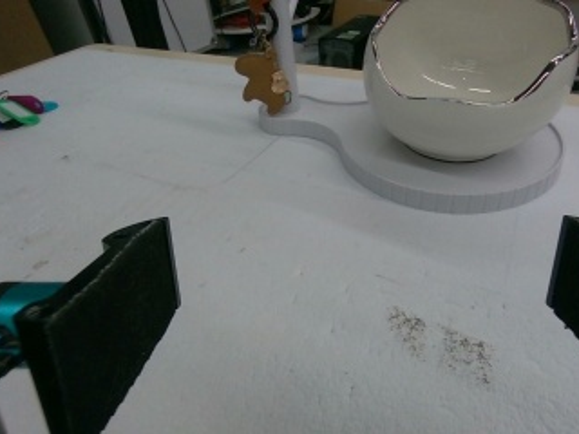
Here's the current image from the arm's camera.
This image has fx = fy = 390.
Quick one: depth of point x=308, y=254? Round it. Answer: 24 cm.
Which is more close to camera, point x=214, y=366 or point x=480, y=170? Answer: Point x=214, y=366.
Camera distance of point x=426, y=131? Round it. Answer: 24 cm.
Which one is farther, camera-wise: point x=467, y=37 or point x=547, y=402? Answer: Point x=467, y=37.
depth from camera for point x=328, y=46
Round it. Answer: 161 cm.
